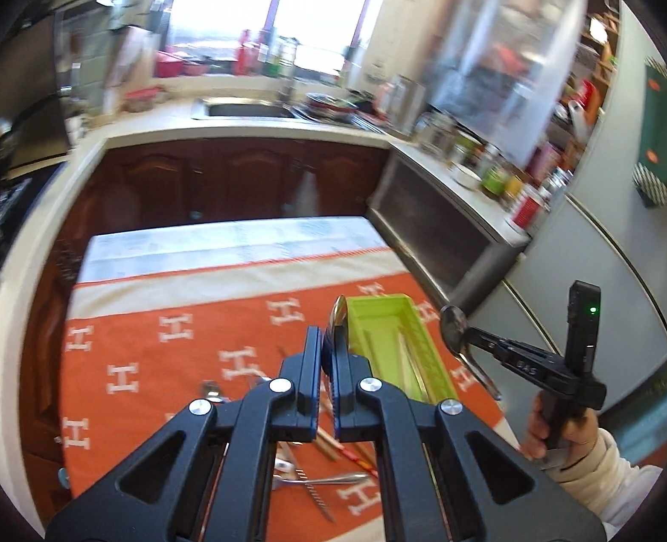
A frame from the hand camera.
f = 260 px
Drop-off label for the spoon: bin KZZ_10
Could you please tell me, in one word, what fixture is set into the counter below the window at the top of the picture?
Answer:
Sink
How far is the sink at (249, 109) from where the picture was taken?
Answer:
93.2 centimetres, roughly.
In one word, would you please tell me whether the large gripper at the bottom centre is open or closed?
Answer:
Closed
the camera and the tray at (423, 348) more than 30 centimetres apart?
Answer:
Yes.
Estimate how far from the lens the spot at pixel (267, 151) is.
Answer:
Somewhere near 83.5 centimetres.
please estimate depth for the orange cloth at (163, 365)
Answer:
It's roughly 28.6 centimetres from the lens.
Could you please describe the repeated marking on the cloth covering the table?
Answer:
It has a repeated white H-shaped motif.
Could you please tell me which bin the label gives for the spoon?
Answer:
Bin KZZ_10
